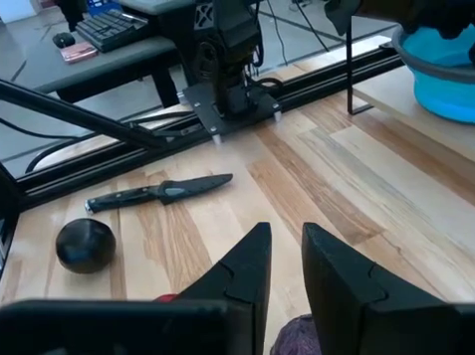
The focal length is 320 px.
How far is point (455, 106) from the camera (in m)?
0.327
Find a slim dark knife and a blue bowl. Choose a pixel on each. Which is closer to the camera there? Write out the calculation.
Slim dark knife: at (170, 192), depth ≈ 41.1 cm
Blue bowl: at (473, 103), depth ≈ 31.3 cm
Comparison: 31.3 < 41.1
Closer to the camera: blue bowl
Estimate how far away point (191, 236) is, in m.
0.364
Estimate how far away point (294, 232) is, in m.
0.340
